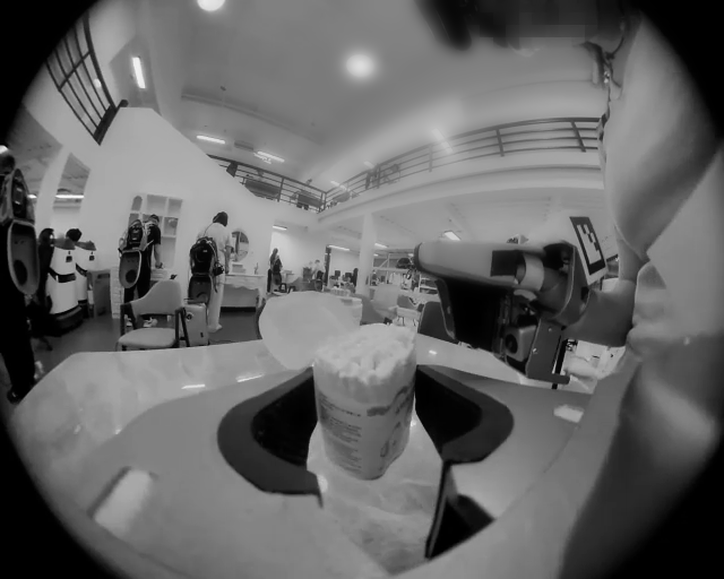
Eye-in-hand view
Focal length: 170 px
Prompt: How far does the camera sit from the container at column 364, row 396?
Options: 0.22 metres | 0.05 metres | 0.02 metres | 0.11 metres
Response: 0.11 metres

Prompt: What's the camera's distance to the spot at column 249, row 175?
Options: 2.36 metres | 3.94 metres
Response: 3.94 metres

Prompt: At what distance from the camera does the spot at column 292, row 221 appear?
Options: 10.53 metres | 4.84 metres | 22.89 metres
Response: 4.84 metres

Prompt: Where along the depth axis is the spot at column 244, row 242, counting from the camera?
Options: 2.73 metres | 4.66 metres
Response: 2.73 metres

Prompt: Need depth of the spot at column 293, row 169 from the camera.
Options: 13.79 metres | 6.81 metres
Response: 6.81 metres

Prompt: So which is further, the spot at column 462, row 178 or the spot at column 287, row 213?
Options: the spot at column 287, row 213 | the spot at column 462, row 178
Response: the spot at column 287, row 213

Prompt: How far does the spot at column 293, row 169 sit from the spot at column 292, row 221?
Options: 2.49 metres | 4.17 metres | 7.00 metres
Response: 4.17 metres

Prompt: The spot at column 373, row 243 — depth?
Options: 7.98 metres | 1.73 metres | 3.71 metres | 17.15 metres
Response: 3.71 metres

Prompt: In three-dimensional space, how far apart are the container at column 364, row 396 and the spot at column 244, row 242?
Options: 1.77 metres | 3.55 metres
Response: 3.55 metres

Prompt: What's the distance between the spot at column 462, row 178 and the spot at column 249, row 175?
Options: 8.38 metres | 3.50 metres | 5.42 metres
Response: 5.42 metres

